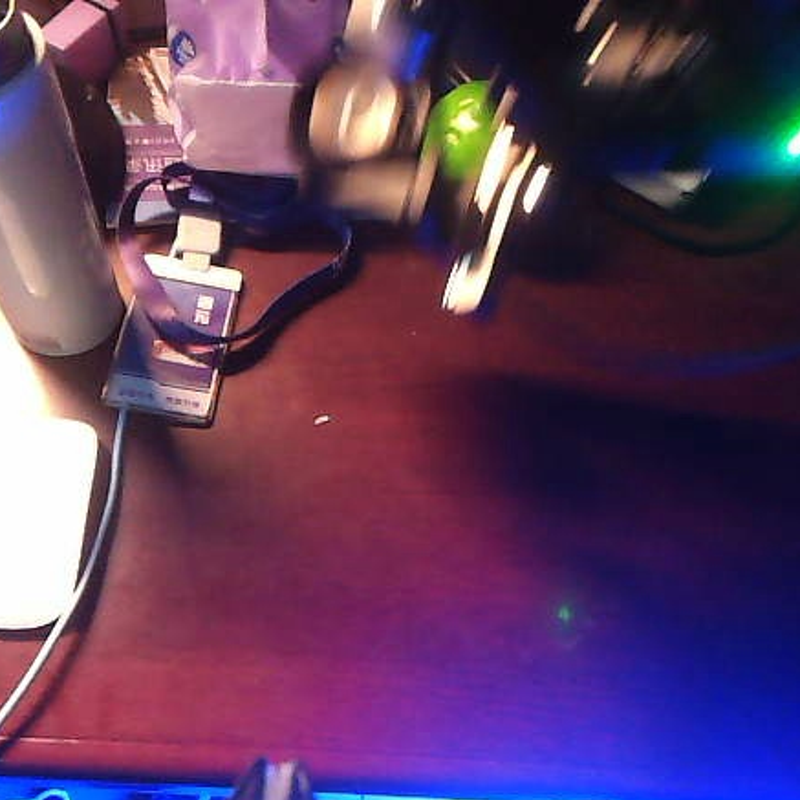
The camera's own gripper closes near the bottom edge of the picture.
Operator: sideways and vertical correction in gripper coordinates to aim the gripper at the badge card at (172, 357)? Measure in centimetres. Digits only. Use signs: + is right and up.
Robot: -10.0, -10.9
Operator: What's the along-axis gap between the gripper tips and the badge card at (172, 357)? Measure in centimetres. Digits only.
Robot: 37.2
